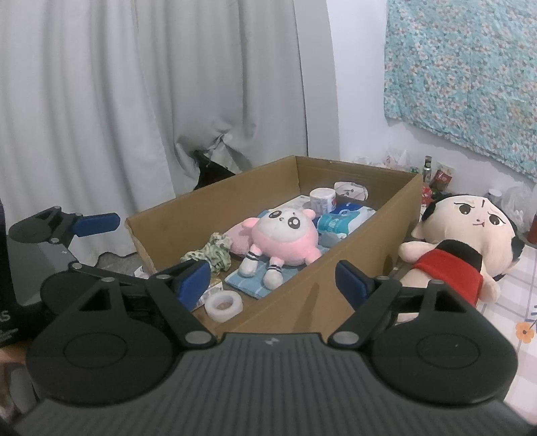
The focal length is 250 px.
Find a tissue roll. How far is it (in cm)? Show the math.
Pixel: (322, 200)
Edge pixels: (310, 201), (335, 201)
Apparent size = 335 - 310 = 25 px
Real size ≈ 4.8 cm
Depth = focal length · real size / apparent size = 250 · 4.8 / 25 = 48.0 cm
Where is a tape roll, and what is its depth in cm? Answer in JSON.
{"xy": [224, 301], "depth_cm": 31.0}
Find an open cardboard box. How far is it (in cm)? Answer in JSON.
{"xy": [369, 235], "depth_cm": 23.8}
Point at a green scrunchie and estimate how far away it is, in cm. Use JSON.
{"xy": [213, 252], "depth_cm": 37.0}
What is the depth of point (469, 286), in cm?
17.4
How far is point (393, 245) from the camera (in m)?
0.289
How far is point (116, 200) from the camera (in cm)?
109.2
